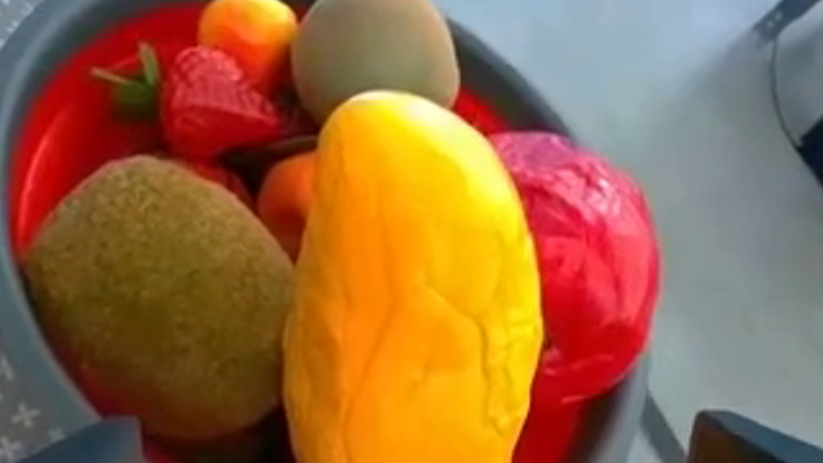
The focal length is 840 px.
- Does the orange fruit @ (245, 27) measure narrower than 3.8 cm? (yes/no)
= Yes
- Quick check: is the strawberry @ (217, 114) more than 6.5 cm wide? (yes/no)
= No
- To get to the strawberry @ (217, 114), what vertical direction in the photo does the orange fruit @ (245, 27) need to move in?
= down
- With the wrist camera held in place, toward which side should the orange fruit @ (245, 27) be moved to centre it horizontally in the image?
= right
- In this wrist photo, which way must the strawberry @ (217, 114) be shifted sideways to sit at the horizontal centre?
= right
